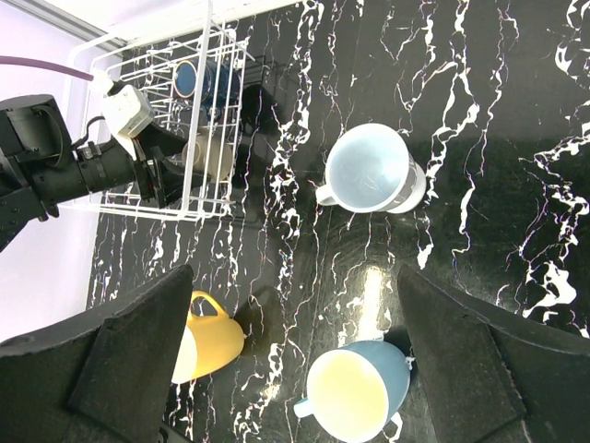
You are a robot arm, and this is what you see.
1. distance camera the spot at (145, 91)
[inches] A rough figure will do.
Depth: 29 inches.
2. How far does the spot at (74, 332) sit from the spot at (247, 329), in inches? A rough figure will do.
The distance is about 19 inches.
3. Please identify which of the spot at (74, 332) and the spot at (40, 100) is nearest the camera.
The spot at (74, 332) sits closer.
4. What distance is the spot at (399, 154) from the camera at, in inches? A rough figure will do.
Roughly 13 inches from the viewpoint.
